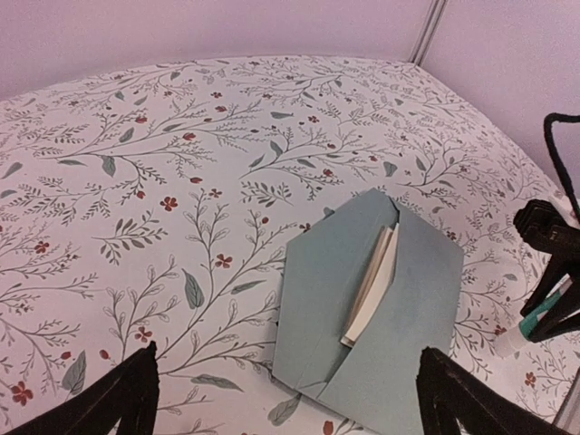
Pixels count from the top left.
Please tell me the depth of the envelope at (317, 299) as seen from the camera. 23.3cm
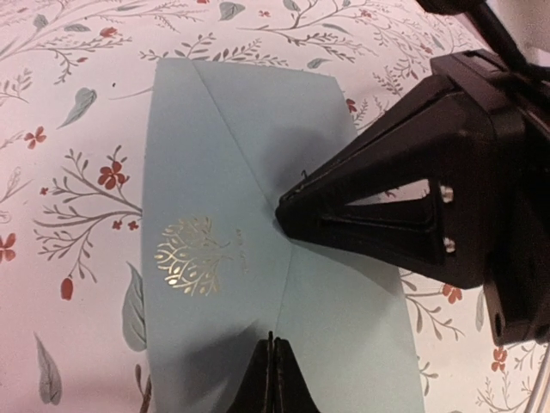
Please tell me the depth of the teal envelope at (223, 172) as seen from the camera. 12.5cm
